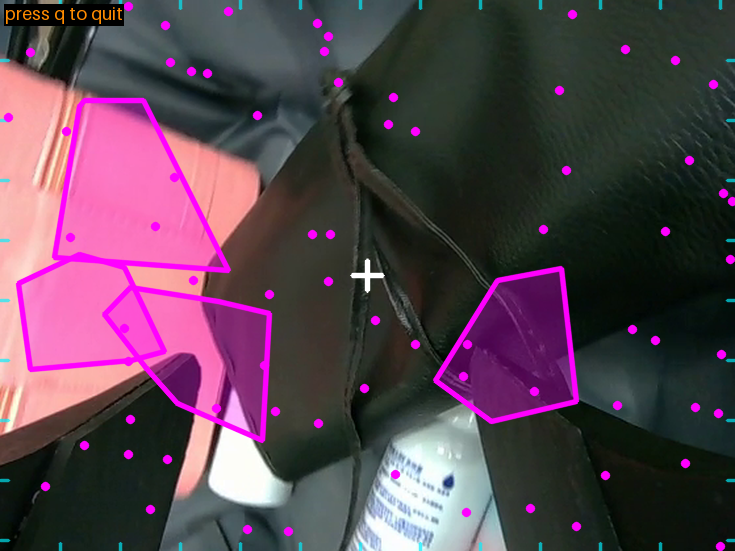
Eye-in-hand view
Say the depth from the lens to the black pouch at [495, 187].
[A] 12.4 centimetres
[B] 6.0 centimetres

A

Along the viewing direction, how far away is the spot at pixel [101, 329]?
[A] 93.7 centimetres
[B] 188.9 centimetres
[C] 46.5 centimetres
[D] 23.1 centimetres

D

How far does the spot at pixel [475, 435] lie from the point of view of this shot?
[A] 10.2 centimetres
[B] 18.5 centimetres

B

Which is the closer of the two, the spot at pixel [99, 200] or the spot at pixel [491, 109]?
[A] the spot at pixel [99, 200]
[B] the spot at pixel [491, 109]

B

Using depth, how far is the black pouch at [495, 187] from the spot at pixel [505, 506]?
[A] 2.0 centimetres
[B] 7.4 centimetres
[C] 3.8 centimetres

B

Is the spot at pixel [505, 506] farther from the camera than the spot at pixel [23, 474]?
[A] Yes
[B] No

A

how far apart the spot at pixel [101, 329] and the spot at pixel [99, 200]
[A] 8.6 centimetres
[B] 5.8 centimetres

B

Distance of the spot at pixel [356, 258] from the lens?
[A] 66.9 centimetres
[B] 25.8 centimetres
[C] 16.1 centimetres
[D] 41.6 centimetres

C

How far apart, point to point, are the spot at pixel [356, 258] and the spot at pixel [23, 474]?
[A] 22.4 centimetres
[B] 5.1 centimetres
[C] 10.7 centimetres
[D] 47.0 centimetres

C

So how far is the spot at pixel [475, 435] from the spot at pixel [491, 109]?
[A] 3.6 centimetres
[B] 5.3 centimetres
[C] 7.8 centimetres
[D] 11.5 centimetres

D

